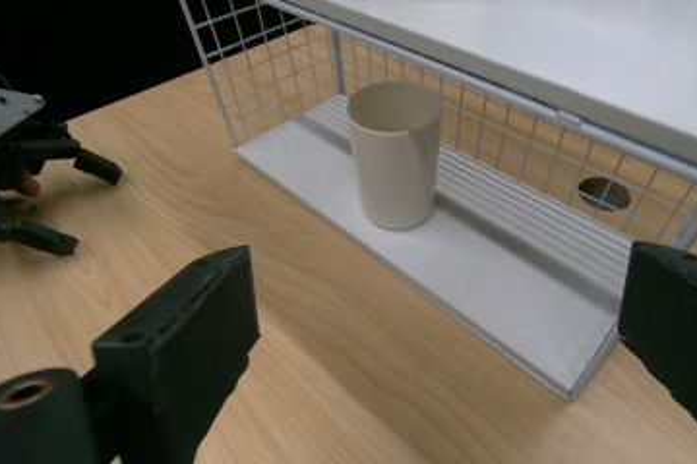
real length of the beige cup - 5 inches
estimated depth of the beige cup - 11 inches
